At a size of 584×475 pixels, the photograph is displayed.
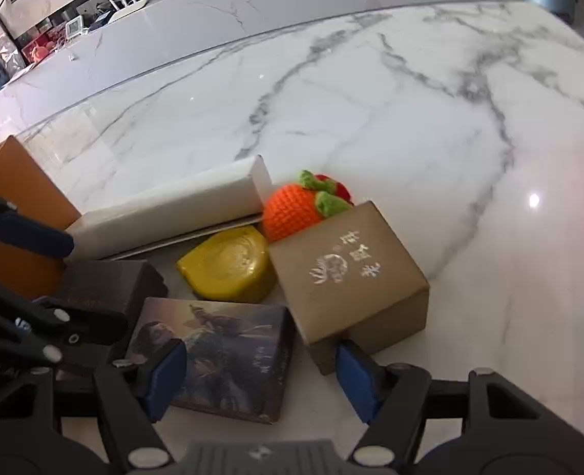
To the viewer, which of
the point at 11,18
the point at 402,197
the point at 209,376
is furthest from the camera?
the point at 11,18

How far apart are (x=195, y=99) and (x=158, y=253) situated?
213mm

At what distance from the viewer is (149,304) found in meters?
0.209

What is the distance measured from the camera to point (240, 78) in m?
0.405

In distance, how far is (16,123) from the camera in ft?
5.718

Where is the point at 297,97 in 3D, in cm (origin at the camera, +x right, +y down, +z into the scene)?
(0.6, -13.2, 34.7)

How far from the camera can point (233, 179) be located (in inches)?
8.90

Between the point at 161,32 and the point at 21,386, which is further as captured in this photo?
the point at 161,32

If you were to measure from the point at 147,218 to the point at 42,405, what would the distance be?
0.186 meters

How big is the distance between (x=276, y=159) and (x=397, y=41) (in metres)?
0.219

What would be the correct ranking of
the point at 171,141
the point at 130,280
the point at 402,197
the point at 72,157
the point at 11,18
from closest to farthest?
1. the point at 130,280
2. the point at 402,197
3. the point at 171,141
4. the point at 72,157
5. the point at 11,18

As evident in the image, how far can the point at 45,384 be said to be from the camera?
0.229ft

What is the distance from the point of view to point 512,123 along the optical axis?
259mm

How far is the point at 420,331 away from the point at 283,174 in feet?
0.508

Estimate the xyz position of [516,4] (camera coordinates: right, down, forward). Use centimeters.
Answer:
(32.3, -33.0, 39.9)

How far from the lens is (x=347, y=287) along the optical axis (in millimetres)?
161

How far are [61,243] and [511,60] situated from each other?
42.3cm

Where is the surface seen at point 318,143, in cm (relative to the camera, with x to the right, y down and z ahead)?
(2.2, -7.4, 29.6)

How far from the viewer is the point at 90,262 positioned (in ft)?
0.761

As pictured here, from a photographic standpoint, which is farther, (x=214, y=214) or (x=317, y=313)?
(x=214, y=214)

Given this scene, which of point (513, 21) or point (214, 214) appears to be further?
point (513, 21)

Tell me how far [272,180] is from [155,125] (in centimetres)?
19.2

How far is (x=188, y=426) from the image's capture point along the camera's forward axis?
18.3 cm
